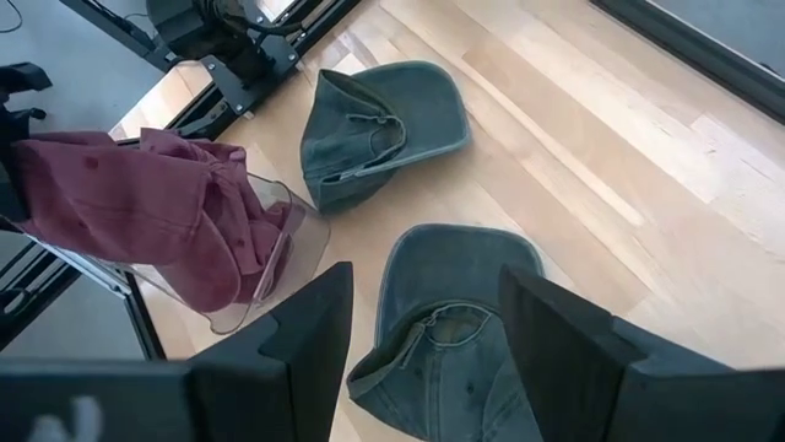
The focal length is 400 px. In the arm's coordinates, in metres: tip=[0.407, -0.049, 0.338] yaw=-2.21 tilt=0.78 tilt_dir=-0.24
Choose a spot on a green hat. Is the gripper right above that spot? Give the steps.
Green hat: at (456, 322)
Going straight down, the gripper lands at: (519, 344)
Gap right in the picture ≈ -0.057 m
Gap up in the picture ≈ 0.021 m
Picture right, in the arm's axes = (cos(yaw), sin(yaw)) = (cos(-2.21), sin(-2.21)) = (-0.597, -0.803)
Picture up, in the arm's axes = (-sin(yaw), cos(yaw)) = (0.803, -0.597)
Move = gap right * picture right + gap up * picture up = -0.057 * (-0.597, -0.803) + 0.021 * (0.803, -0.597) = (0.051, 0.033) m
New position = tip + move = (0.407, -0.049) + (0.051, 0.033) = (0.458, -0.016) m
Length of the move = sqrt(0.051^2 + 0.033^2) = 0.061 m
Lined up (within 0.02 m)? 0.061 >= 0.02, so no
